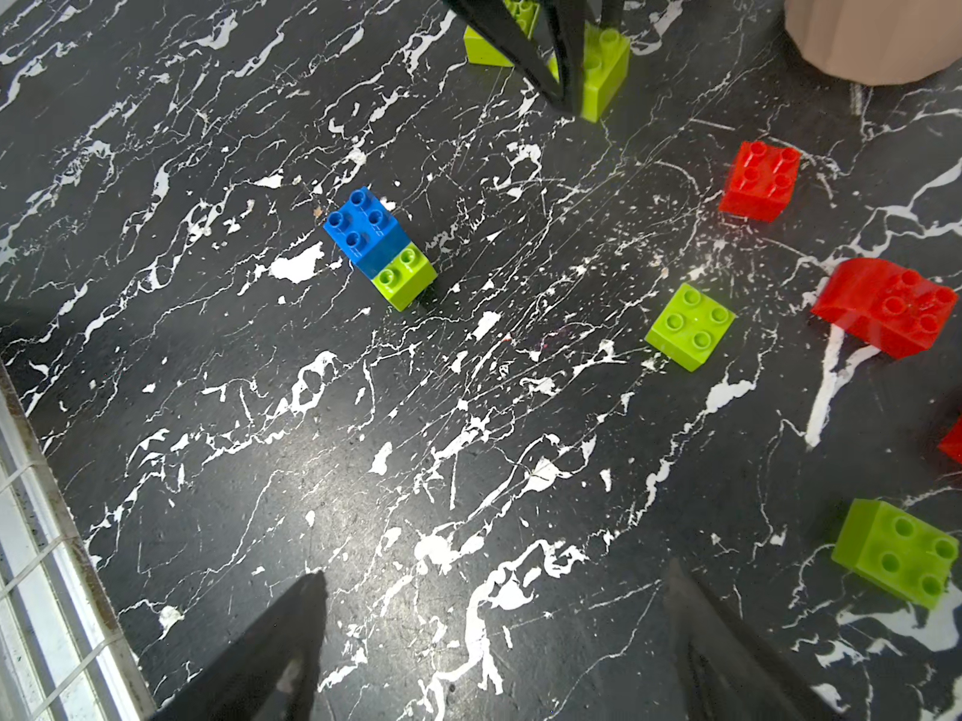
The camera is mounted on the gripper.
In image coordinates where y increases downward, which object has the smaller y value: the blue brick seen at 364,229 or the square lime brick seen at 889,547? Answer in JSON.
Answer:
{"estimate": "the blue brick"}
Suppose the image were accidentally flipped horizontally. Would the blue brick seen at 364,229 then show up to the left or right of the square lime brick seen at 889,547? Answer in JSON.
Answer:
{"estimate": "right"}
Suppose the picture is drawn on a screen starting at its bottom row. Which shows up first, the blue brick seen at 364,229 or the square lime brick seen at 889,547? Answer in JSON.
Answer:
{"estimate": "the square lime brick"}
